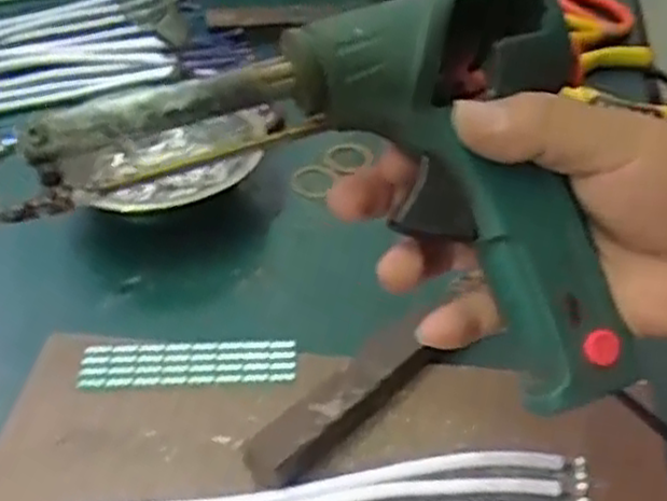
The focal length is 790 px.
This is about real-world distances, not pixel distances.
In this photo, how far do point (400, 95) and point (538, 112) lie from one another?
0.043 m

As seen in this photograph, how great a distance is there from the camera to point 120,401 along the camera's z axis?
0.371 m

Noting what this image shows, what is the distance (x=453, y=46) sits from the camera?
252mm

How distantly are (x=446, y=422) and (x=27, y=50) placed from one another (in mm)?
418

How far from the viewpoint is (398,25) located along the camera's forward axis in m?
0.240

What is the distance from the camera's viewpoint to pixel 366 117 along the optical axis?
9.87 inches

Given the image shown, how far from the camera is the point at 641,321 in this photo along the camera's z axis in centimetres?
26.5

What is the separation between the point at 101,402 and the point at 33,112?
258 mm

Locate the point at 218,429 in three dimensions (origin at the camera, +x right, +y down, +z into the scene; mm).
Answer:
(-52, 81, 359)

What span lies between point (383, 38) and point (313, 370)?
0.191m

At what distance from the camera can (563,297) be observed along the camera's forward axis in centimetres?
25.3

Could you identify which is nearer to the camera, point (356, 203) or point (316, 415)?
point (356, 203)

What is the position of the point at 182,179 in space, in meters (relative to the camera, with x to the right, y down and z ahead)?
(-0.090, -0.042, 0.476)

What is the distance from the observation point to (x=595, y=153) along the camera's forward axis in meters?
0.242

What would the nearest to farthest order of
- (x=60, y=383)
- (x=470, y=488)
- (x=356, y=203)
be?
(x=356, y=203), (x=470, y=488), (x=60, y=383)

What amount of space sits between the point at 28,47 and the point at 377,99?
1.393 feet

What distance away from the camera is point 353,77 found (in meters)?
0.243

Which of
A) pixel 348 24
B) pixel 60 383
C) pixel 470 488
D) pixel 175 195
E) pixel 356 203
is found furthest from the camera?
pixel 175 195

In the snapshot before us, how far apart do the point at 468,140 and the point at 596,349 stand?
79 mm

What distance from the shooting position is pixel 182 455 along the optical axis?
1.152ft

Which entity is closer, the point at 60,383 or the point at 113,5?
the point at 60,383

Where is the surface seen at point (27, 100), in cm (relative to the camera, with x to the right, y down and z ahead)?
(-20.8, -10.2, 54.7)

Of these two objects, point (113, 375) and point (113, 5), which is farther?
point (113, 5)
